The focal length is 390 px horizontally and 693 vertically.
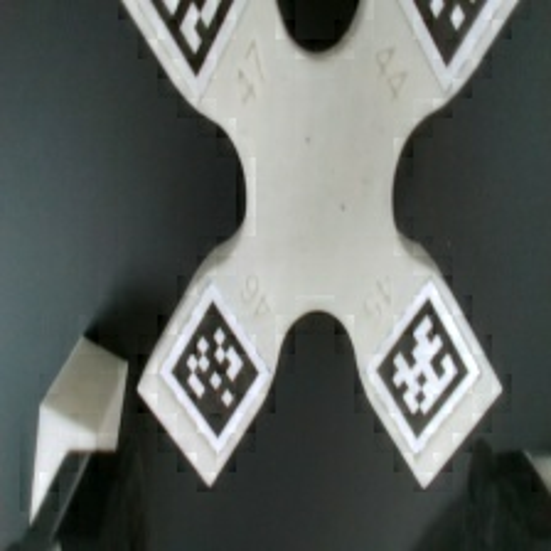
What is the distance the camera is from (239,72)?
0.102 m

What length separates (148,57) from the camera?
141mm

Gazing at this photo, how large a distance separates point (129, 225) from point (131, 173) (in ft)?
0.040

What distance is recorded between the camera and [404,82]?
0.330 ft

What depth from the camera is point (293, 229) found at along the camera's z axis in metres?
0.109

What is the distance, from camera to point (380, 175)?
106 millimetres

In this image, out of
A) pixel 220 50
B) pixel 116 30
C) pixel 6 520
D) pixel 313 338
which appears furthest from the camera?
pixel 6 520

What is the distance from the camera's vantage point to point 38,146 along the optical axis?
0.149m

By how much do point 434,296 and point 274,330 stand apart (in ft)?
0.153

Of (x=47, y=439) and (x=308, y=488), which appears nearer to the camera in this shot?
(x=47, y=439)

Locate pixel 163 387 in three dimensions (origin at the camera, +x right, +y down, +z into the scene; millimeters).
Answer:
(-36, 20, 121)

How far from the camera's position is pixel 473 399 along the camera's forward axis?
0.390 ft

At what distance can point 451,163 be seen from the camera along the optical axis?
0.145 meters

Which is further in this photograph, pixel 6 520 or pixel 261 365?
pixel 6 520

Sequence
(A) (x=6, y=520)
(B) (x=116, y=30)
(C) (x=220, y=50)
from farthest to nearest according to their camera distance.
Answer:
1. (A) (x=6, y=520)
2. (B) (x=116, y=30)
3. (C) (x=220, y=50)

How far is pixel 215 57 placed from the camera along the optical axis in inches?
3.98

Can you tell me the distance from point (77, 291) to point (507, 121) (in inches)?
6.72

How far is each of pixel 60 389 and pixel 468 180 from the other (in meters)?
0.159

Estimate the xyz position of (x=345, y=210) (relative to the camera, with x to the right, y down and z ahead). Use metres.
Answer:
(0.018, -0.009, 0.108)

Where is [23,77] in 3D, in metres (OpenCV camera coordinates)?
(-0.094, -0.040, 0.144)

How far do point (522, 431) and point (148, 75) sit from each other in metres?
0.173

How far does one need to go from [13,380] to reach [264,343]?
0.125 metres

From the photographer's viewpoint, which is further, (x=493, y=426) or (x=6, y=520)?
(x=6, y=520)
